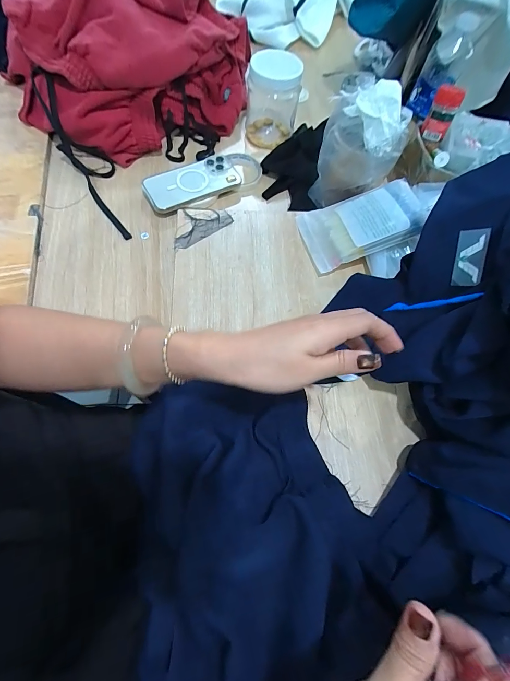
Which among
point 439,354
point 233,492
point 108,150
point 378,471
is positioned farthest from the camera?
point 108,150

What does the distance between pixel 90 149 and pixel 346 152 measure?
1.459 ft

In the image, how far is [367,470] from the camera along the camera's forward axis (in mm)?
366

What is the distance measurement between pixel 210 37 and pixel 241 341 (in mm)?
616

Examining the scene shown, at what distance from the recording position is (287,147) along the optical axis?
60.7 cm

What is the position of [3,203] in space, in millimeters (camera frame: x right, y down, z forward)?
(-409, -222, 514)

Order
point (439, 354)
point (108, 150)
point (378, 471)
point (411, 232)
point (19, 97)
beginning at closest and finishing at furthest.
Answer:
1. point (439, 354)
2. point (378, 471)
3. point (411, 232)
4. point (108, 150)
5. point (19, 97)

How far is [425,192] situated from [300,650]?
566mm

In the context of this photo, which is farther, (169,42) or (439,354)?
(169,42)

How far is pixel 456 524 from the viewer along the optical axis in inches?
11.29

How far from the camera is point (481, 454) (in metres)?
0.291

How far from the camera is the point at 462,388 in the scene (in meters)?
0.317

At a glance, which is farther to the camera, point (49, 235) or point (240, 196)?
point (240, 196)

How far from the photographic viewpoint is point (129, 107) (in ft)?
1.803

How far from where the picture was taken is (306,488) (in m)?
0.306

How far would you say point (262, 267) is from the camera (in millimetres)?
464

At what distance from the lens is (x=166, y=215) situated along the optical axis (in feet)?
1.769

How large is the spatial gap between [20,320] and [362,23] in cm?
75.5

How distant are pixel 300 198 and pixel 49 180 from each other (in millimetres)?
442

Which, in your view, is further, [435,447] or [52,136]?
[52,136]

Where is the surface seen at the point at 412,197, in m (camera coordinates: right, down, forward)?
(0.230, -0.209, 0.463)

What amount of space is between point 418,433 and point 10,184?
732 mm

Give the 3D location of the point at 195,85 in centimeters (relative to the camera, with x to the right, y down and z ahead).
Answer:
(-11.0, -47.0, 58.3)
